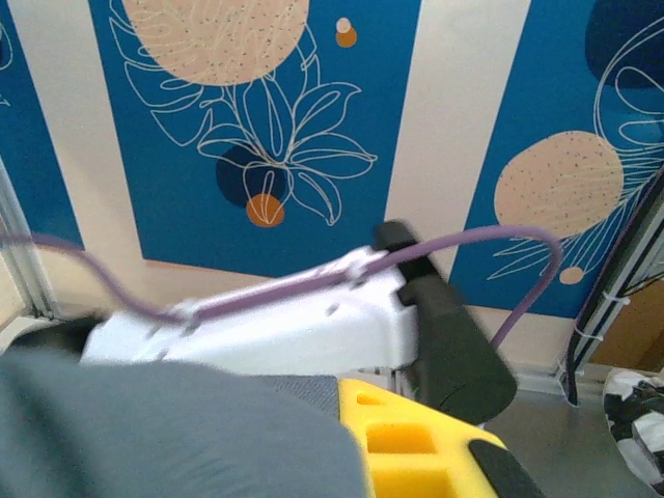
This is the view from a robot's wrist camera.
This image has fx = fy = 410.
Query: Let me check the distance from the point at (498, 93) to the point at (631, 133). (Unit: inches) Format: JSON
Result: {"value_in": 7.1}
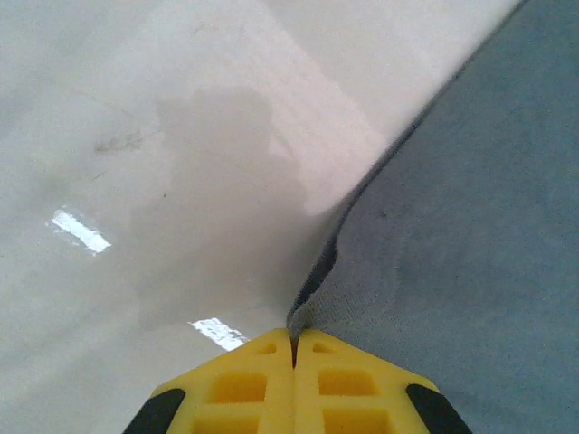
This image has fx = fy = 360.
Query: Let me check the distance from the point at (171, 403) to the point at (240, 212). (Unit: inches) Format: JSON
Result: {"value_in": 2.2}
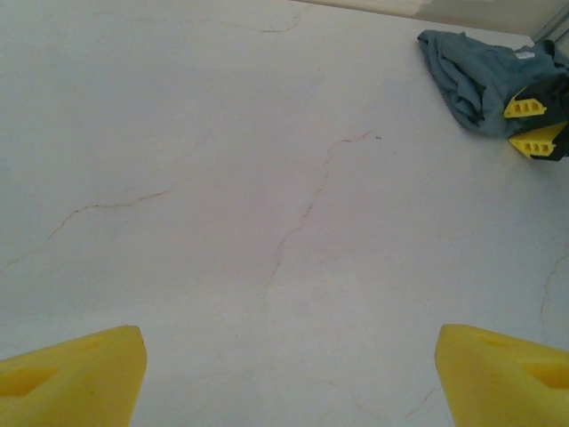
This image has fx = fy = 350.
Query: Let me check the distance from the point at (109, 231) to the point at (115, 289). (Unit: inches) Format: JSON
Result: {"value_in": 1.7}
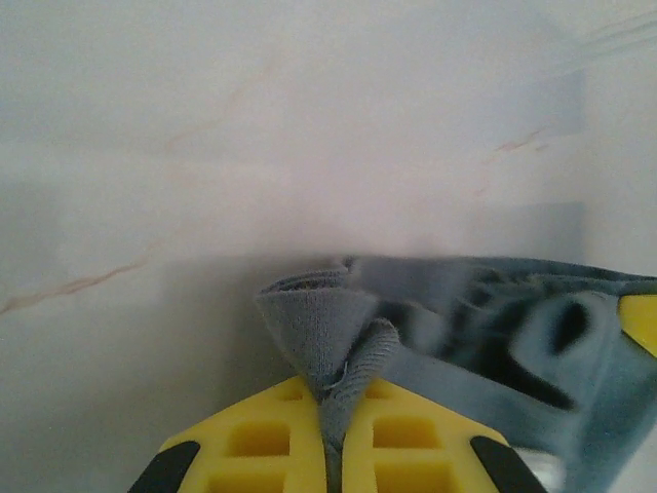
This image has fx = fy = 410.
Query: Let me check the distance from the point at (499, 81) to the point at (417, 296). (Unit: inches) Format: JSON
Result: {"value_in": 4.9}
